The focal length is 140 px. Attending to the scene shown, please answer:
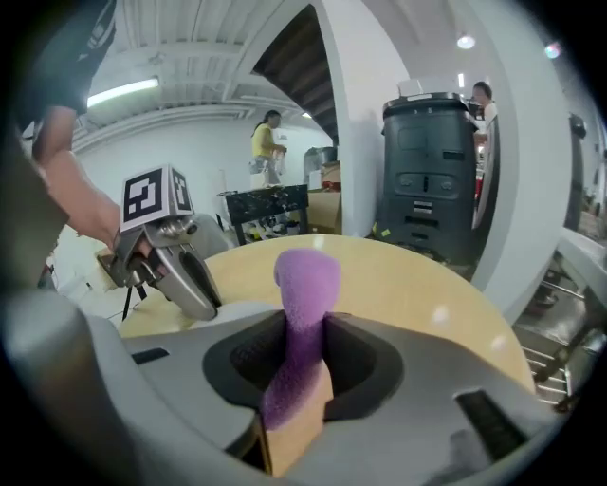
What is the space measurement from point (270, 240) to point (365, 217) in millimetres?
853

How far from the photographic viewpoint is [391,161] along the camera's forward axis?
2.293 feet

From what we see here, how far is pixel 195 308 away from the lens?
0.136 metres

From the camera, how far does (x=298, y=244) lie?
355 mm

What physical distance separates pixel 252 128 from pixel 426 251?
143.78 inches

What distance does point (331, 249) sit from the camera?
313 millimetres

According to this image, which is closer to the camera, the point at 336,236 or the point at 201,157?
the point at 336,236

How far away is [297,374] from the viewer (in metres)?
0.086

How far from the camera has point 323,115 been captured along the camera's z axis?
1896 millimetres

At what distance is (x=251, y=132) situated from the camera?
2590 mm

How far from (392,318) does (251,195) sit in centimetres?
70.7

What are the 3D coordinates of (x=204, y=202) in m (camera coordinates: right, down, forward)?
(-1.963, -0.790, 2.479)

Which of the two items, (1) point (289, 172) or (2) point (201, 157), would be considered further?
(1) point (289, 172)

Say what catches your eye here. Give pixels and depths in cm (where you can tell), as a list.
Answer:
- purple cloth (302,284): 9.9 cm
- tall black bin (435,171)

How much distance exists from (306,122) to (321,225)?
3690mm

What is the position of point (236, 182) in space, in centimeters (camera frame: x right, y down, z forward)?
(-140.3, -126.0, 274.9)

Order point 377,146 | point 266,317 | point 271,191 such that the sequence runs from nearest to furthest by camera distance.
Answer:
point 266,317
point 271,191
point 377,146

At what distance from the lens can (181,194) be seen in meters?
0.144
